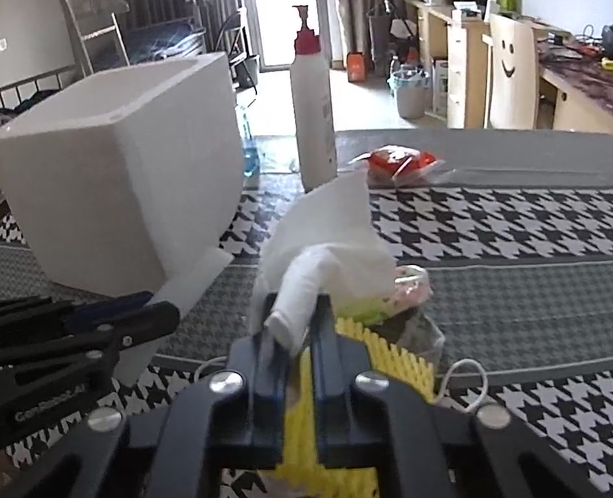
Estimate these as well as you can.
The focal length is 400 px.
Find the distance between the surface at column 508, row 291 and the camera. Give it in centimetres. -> 28.4
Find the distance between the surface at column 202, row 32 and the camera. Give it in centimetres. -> 317.9
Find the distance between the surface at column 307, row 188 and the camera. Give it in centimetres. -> 42.6
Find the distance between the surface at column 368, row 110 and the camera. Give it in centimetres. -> 265.3
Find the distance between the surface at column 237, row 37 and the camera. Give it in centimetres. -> 295.2
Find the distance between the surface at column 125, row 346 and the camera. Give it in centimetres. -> 17.7
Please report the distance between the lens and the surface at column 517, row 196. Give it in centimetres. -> 38.1
